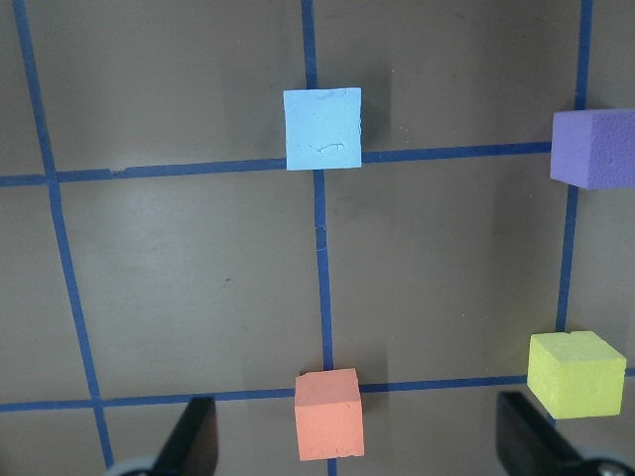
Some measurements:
Question: Still short of the block at (329, 425) after the jaws advance 10 cm straight ahead?
Answer: yes

Question: How much higher or lower than the tool line is the block at (329, 425), as seen by the wrist camera?
Answer: Offset is 14.4 cm down.

Question: Which way, and how far, should the hand shift sideways to be centered on the block at (329, 425)?
Answer: Best guess: 0.3 cm to the left.

